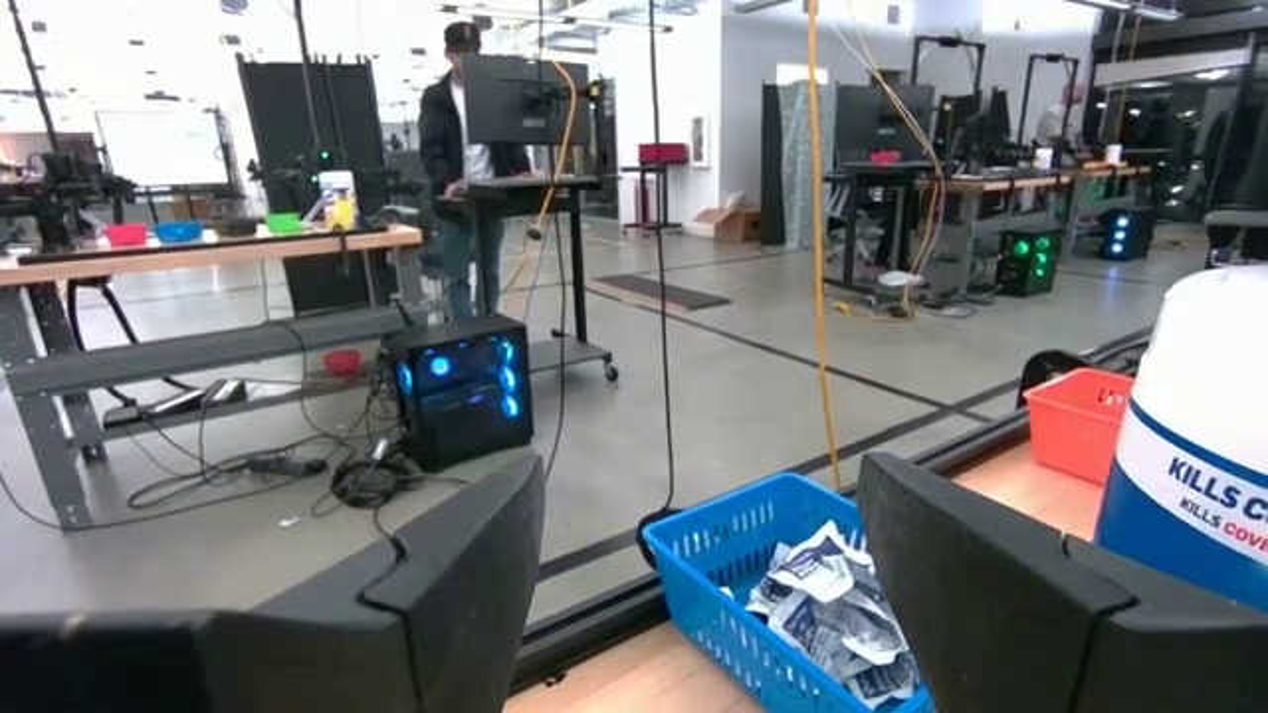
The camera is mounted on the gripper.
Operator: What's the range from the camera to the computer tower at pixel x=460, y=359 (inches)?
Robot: approx. 85.7 inches
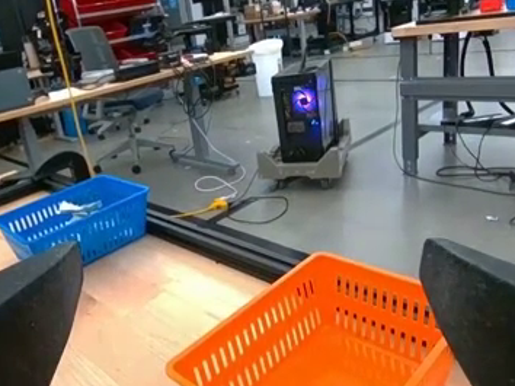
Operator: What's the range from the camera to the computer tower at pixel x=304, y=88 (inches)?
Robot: approx. 93.5 inches
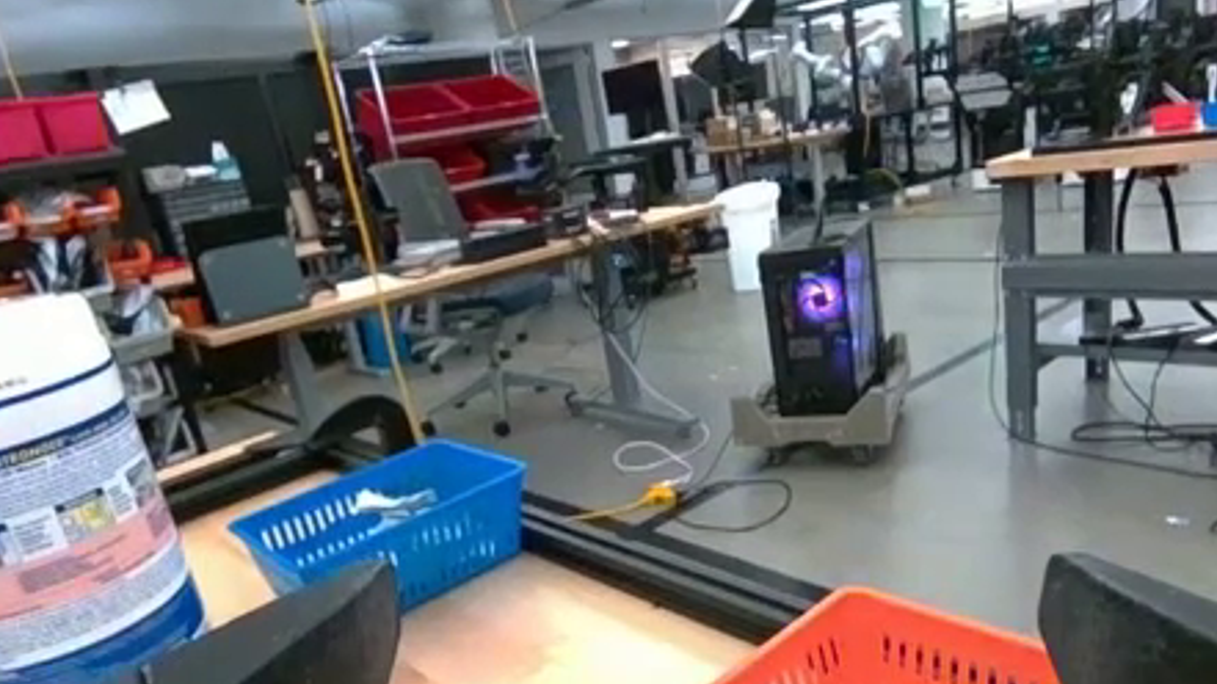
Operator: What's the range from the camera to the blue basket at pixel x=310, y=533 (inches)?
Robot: approx. 21.8 inches
